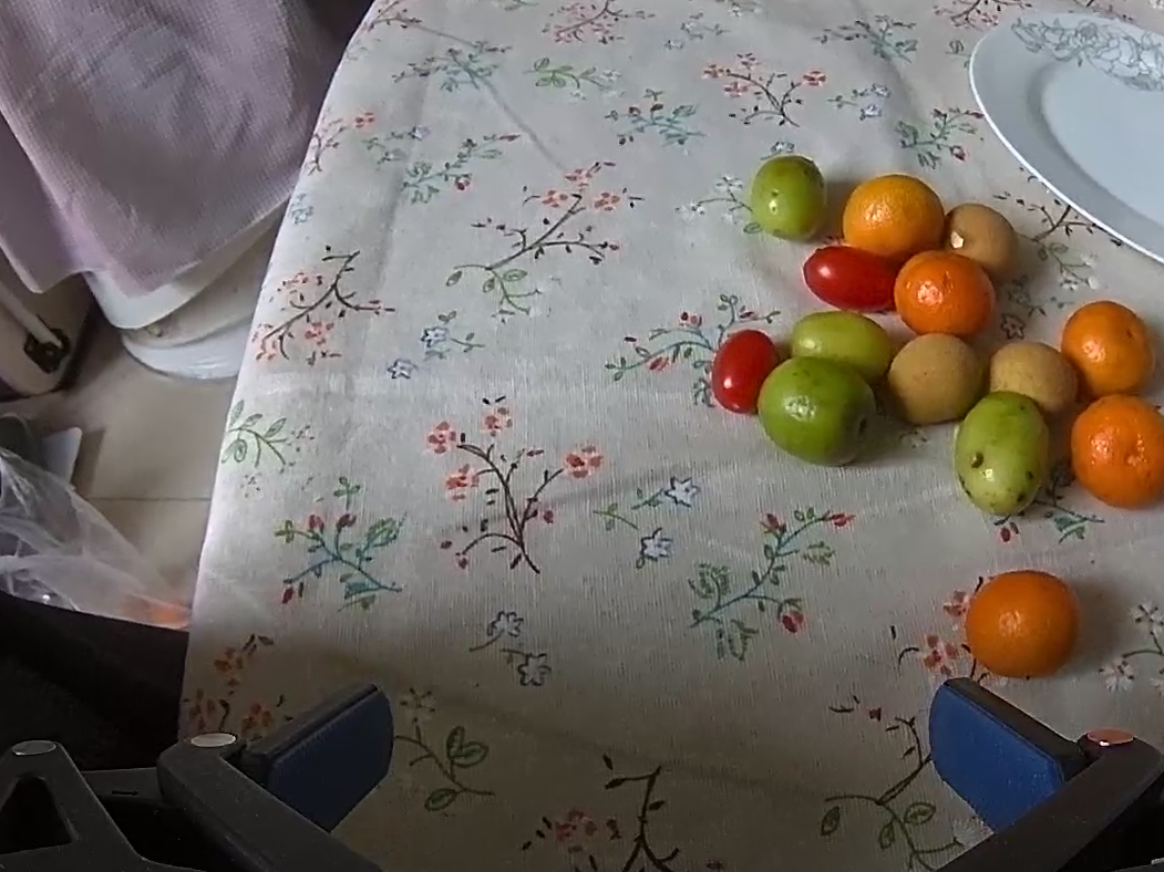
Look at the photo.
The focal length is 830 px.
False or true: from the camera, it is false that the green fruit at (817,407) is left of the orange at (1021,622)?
False
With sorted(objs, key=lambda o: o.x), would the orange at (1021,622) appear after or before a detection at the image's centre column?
After
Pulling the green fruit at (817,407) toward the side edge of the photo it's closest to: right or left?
Right
